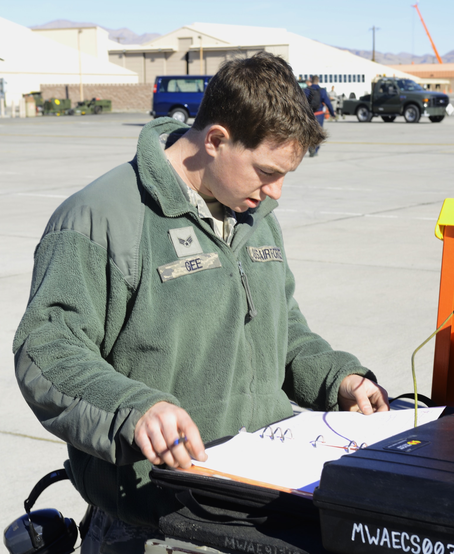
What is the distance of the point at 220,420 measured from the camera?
1.69 meters

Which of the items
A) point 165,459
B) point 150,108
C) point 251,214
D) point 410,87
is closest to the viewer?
point 165,459

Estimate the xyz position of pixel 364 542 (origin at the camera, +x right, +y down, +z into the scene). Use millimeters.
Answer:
(201, 388, 1083)

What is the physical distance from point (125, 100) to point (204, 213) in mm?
61949

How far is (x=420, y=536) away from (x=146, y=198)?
93 centimetres

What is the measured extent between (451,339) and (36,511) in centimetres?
116

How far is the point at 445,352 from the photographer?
1992mm

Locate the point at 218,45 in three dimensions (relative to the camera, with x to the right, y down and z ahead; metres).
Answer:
(-0.83, -22.40, 71.87)

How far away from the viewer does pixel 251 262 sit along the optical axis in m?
1.78

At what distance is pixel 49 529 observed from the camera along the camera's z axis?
1808 mm

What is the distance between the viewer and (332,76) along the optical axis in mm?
74424

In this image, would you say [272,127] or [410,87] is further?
[410,87]

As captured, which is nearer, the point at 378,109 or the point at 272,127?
the point at 272,127

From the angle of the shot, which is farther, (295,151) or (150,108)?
(150,108)

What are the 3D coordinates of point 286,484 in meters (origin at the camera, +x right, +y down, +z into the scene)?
(0.10, 0.36, 1.28)

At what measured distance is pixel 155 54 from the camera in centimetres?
7497

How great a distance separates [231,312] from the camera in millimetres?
1687

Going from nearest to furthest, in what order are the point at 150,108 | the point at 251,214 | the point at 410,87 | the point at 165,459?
the point at 165,459 → the point at 251,214 → the point at 410,87 → the point at 150,108

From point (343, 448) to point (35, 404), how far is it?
2.06 ft

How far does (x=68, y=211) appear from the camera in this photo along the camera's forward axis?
62.9 inches

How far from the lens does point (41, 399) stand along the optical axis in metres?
1.46

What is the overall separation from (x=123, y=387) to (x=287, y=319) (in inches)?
28.0

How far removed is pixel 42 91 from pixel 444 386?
201 ft
